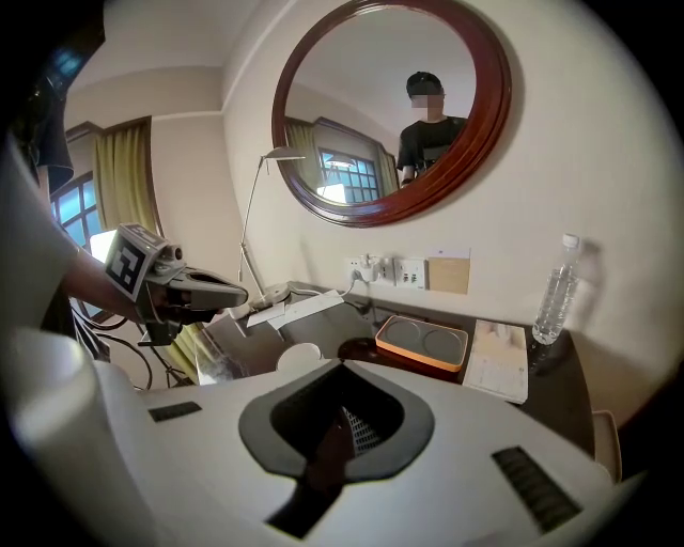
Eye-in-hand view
the spot at (x=317, y=293) camera range ... 65.7 centimetres.
estimated depth of the spot at (x=374, y=290) ... 54.1 centimetres.
the spot at (x=239, y=201) vs the spot at (x=335, y=202) nearer camera ... The spot at (x=335, y=202).
distant one of the spot at (x=247, y=370), the spot at (x=267, y=316) ... The spot at (x=267, y=316).
spatial distance the spot at (x=286, y=330) to the spot at (x=317, y=293) ... 22.4 centimetres.
